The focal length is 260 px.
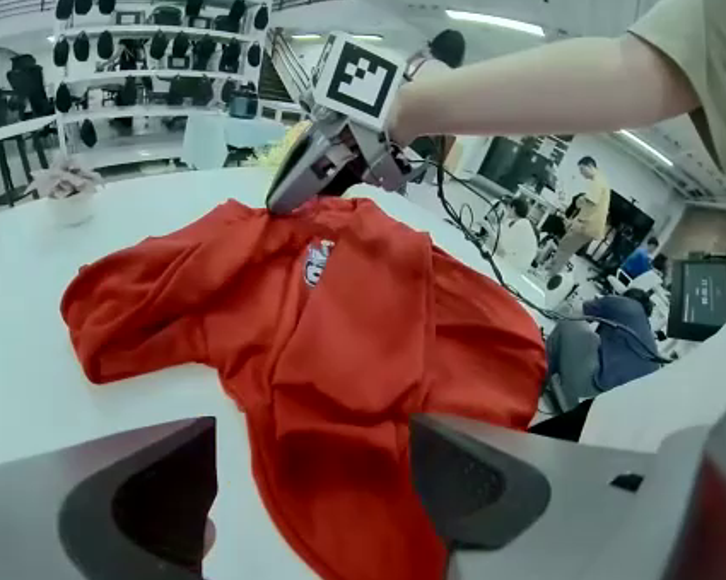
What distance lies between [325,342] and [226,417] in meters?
0.092

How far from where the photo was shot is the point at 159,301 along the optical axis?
154 mm

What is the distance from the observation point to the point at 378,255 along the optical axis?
32.3 centimetres

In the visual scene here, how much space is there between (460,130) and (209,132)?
218.1cm

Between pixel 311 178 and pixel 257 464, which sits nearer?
pixel 257 464

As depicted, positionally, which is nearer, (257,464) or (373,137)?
(257,464)

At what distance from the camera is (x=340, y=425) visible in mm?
149

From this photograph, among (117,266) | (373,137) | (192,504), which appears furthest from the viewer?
(373,137)

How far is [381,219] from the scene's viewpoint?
0.402 m

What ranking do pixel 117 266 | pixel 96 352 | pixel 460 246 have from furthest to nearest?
pixel 460 246 → pixel 117 266 → pixel 96 352

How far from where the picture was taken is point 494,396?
8.80 inches

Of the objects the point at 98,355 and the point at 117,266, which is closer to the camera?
the point at 98,355

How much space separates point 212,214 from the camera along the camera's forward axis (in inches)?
11.16

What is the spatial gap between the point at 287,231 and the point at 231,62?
3.073 metres

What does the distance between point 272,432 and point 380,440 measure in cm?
6.7

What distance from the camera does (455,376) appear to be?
23.1 centimetres

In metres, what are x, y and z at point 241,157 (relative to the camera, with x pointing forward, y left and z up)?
(1.888, 1.006, 1.148)

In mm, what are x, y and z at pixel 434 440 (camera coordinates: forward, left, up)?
(79, -25, -51)

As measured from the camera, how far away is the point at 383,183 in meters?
0.275

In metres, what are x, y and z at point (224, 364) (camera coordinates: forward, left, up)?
(0.163, 0.098, -0.054)

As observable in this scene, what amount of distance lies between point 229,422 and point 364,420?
0.090 m

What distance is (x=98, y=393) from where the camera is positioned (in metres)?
0.115

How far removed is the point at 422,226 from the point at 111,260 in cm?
50.4
